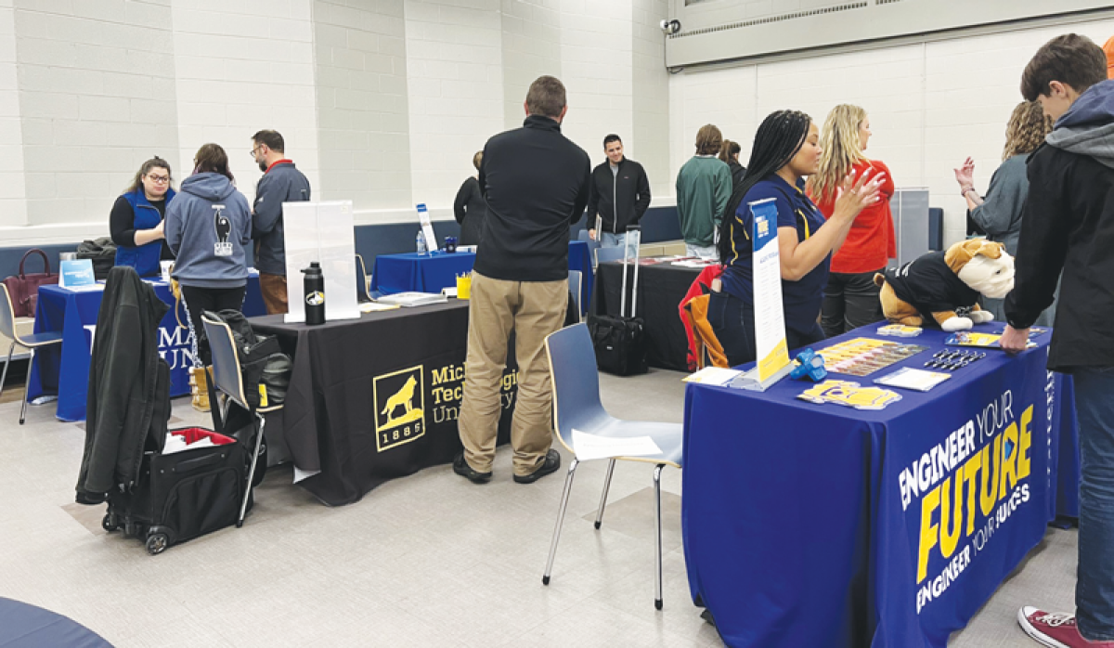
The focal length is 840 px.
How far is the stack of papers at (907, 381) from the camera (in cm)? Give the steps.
Endpoints: (873, 381), (950, 374)
Physical size ≈ 18.4 cm
Size in pixels = √((950 − 873)² + (381 − 374)²) = 77 px
Depth = focal length × physical size ÷ size in pixels = 840 × 18.4 ÷ 77 = 200.7 cm
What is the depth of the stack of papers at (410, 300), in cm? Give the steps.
Endpoints: (376, 301), (445, 296)
Physical size ≈ 30.4 cm
Size in pixels = √((445 − 376)² + (301 − 296)²) = 69 px
Depth = focal length × physical size ÷ size in pixels = 840 × 30.4 ÷ 69 = 370.1 cm
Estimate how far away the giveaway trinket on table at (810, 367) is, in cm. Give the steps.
Endpoints: (789, 373), (827, 372)
Physical size ≈ 8.9 cm
Size in pixels = √((827 − 789)² + (373 − 372)²) = 38 px
Depth = focal length × physical size ÷ size in pixels = 840 × 8.9 ÷ 38 = 196.7 cm
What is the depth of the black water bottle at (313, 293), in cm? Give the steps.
Endpoints: (312, 261), (315, 325)
Physical size ≈ 23.6 cm
Size in pixels = √((315 − 312)² + (325 − 261)²) = 64 px
Depth = focal length × physical size ÷ size in pixels = 840 × 23.6 ÷ 64 = 309.8 cm
